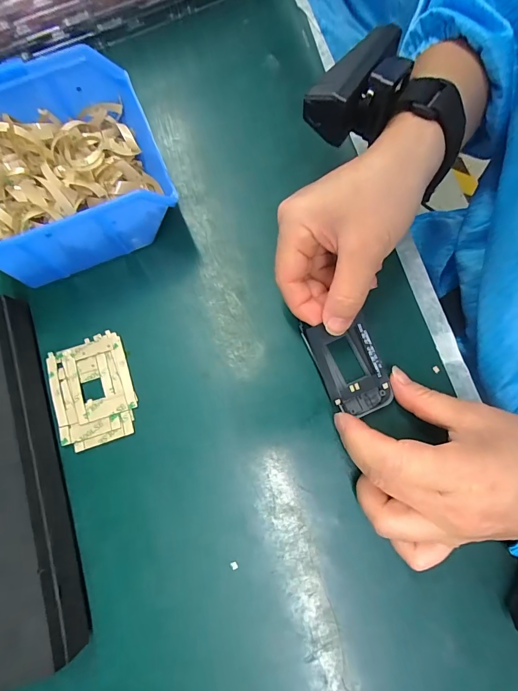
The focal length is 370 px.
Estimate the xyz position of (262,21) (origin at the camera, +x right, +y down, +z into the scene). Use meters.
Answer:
(0.003, -0.291, 0.337)

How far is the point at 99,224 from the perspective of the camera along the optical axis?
0.760 ft

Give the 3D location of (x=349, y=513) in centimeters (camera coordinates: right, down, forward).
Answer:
(5.7, 10.5, 23.5)

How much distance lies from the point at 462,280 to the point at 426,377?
3.68 inches

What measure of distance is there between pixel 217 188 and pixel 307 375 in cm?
16.3

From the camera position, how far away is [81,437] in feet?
0.806

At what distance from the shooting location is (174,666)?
0.221 m

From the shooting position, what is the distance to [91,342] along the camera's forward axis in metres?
0.261

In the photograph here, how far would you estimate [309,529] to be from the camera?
0.765ft

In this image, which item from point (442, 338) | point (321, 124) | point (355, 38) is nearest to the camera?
point (321, 124)

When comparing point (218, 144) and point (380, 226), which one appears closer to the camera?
point (380, 226)

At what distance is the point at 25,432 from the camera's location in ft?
0.722

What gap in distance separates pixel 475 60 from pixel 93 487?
350mm

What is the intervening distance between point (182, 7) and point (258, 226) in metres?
0.221

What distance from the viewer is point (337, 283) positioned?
0.218 m

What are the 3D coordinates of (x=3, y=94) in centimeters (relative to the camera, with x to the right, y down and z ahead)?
(-16.7, -16.4, 24.5)

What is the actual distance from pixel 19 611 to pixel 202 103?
37.6cm

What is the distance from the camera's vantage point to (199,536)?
0.235m

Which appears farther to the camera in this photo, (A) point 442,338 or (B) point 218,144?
(B) point 218,144

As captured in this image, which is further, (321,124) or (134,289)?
(134,289)

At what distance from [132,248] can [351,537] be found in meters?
0.245

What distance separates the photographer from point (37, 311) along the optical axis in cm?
26.9

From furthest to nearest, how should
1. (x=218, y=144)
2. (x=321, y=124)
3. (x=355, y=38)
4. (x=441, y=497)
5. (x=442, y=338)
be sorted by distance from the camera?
(x=355, y=38)
(x=218, y=144)
(x=442, y=338)
(x=321, y=124)
(x=441, y=497)
